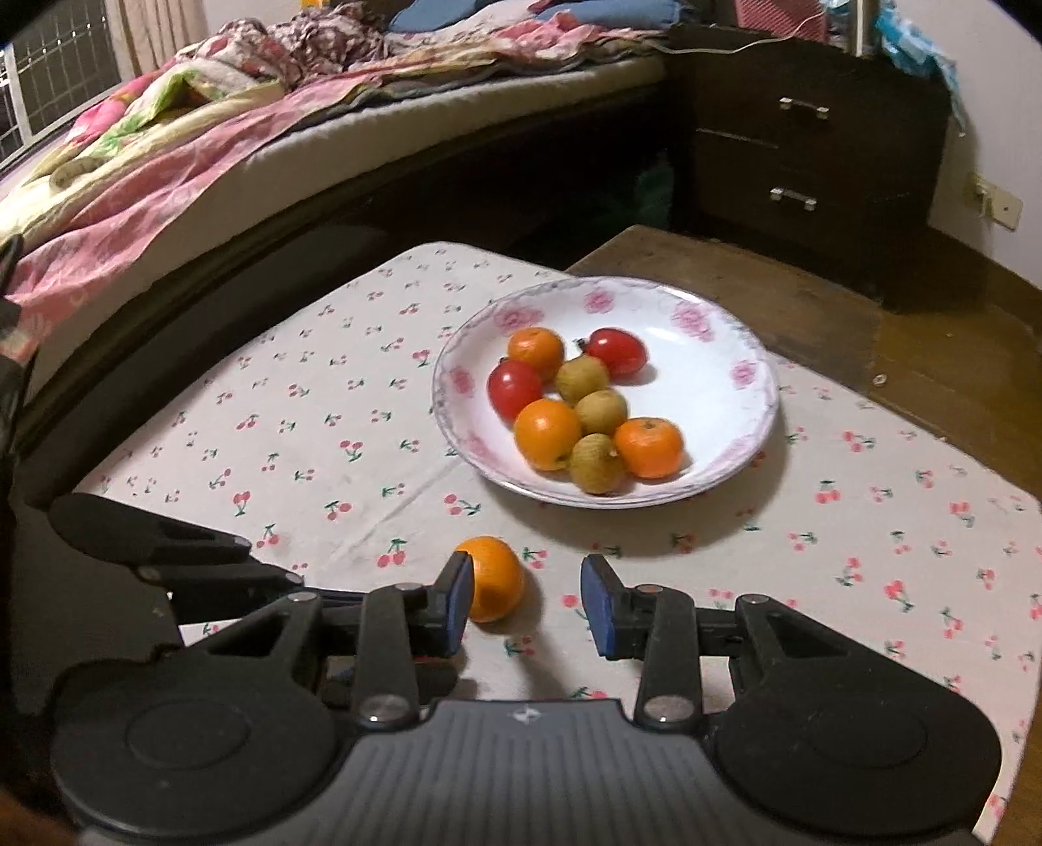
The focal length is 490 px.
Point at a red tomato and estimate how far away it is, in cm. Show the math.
Position in the image: (515, 383)
Endpoints: (491, 403), (534, 369)
Size in the image = sqrt((534 - 491)^2 + (403 - 369)^2) = 55 px
True size ≈ 2.9 cm
Depth = focal length * true size / size in the image = 490 * 2.9 / 55 = 25.8 cm
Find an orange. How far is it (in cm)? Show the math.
Position in the image: (497, 568)
Endpoints: (486, 536), (501, 617)
Size in the image = sqrt((501 - 486)^2 + (617 - 536)^2) = 82 px
True size ≈ 3.3 cm
Depth = focal length * true size / size in the image = 490 * 3.3 / 82 = 19.7 cm
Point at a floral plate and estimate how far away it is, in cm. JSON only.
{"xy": [707, 377], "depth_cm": 27.1}
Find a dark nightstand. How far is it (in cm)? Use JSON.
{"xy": [808, 151], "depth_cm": 66.8}
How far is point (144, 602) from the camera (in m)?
0.101
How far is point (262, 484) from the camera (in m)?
0.262
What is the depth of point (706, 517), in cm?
22.3
